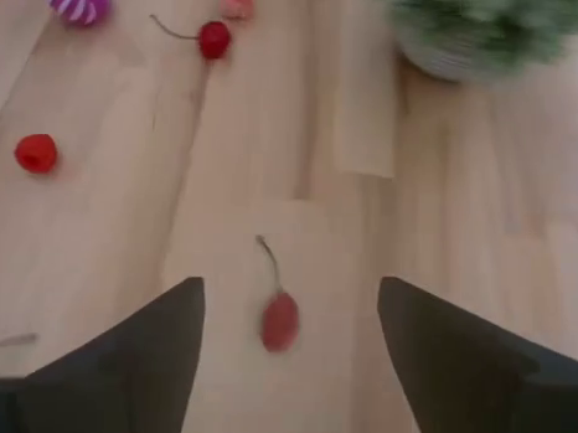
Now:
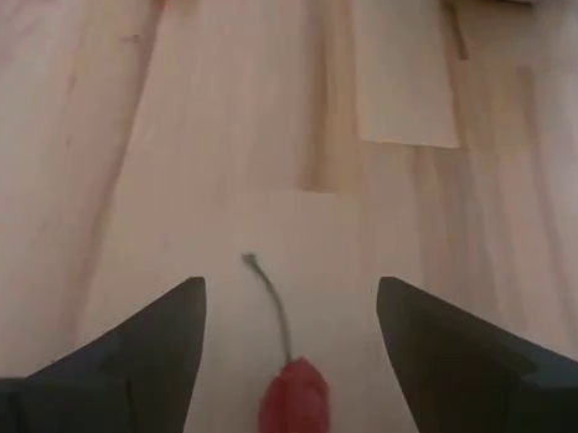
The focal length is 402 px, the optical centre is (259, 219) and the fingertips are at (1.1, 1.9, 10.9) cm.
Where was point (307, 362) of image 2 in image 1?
[289, 295]
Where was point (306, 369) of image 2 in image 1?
[288, 299]
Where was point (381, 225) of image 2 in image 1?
[340, 225]
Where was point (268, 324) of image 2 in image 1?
[266, 275]
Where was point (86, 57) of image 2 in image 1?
[160, 109]
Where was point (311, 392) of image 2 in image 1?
[289, 311]
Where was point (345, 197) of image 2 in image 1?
[319, 208]
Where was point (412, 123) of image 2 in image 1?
[366, 160]
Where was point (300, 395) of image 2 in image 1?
[283, 312]
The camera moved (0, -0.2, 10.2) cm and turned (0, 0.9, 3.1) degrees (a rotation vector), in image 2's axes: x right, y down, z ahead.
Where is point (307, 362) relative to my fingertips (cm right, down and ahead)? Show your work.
Match in image 1: (289, 295)
Lens distortion: small
Without the rotation = (289, 295) rotated by (0, -0.9, -3.1) degrees = (287, 293)
Shift in y = 293 - 362 = -69 px
Pixels from centre = 293 - 219 = 74 px
Depth = (focal length × move down - pixels from centre × move ahead) / shift = (402 × (-0.2) - 74 × 10.2) / (-69) = (-80.4 - 754.8) / (-69) = -835.2 / (-69) = 12.1 cm
Right of the camera = (x - centre x) × depth / focal length = (307 - 259) × 12.1 / 402 = 1.4 cm
Down from the camera = (y - centre y) × depth / focal length = (362 - 219) × 12.1 / 402 = 4.3 cm
From the fingertips = (right, down, depth) - fingertips = (1.4, 4.3, 12.1) - (1.1, 1.9, 10.9) = (0.3, 2.4, 1.2) cm
Between the fingers? no
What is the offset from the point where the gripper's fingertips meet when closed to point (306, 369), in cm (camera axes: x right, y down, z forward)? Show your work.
Match in image 1: (288, 299)
Lens distortion: small
Without the rotation = (288, 299) rotated by (0, -0.9, -3.1) degrees = (286, 297)
Shift in y = 297 - 369 = -72 px
Pixels from centre = 297 - 219 = 78 px
Depth = (focal length × move down - pixels from centre × move ahead) / shift = (402 × (-0.2) - 78 × 10.2) / (-72) = (-80.4 - 795.6) / (-72) = -876 / (-72) = 12.2 cm
Right of the camera = (x - centre x) × depth / focal length = (306 - 259) × 12.2 / 402 = 1.4 cm
Down from the camera = (y - centre y) × depth / focal length = (369 - 219) × 12.2 / 402 = 4.6 cm
From the fingertips = (right, down, depth) - fingertips = (1.4, 4.6, 12.2) - (1.1, 1.9, 10.9) = (0.3, 2.7, 1.3) cm
Between the fingers? no
